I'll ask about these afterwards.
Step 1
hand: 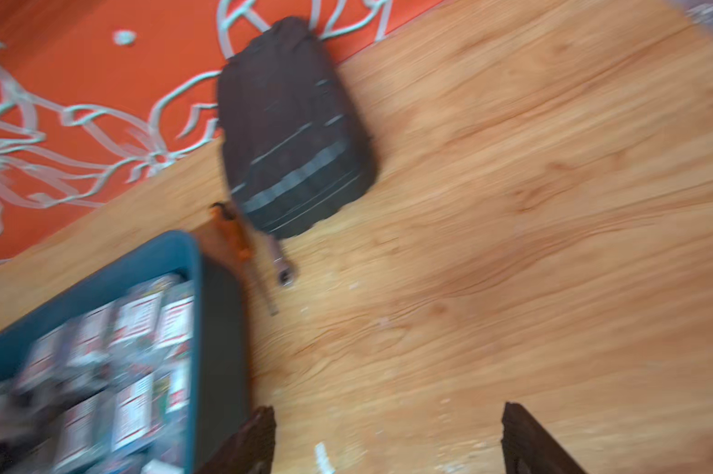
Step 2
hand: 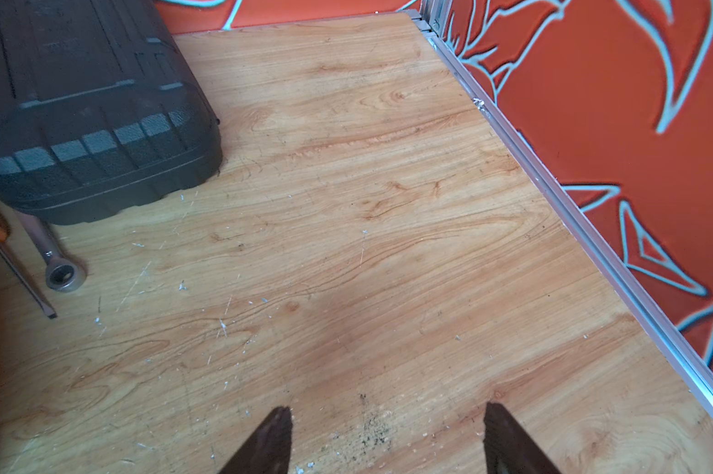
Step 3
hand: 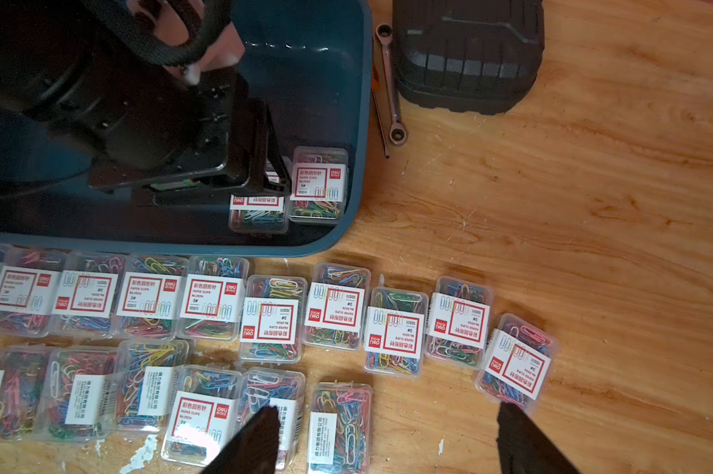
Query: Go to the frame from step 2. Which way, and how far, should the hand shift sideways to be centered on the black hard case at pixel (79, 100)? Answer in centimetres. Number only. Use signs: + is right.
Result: -20.7
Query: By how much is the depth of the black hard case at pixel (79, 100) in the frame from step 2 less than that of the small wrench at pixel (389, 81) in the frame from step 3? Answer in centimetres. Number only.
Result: 13.4
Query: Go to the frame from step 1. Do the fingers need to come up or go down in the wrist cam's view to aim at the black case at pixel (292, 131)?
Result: up
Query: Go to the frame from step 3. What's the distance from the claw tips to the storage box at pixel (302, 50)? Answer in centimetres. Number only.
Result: 36.9
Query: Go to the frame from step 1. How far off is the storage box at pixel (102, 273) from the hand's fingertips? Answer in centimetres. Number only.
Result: 35.0
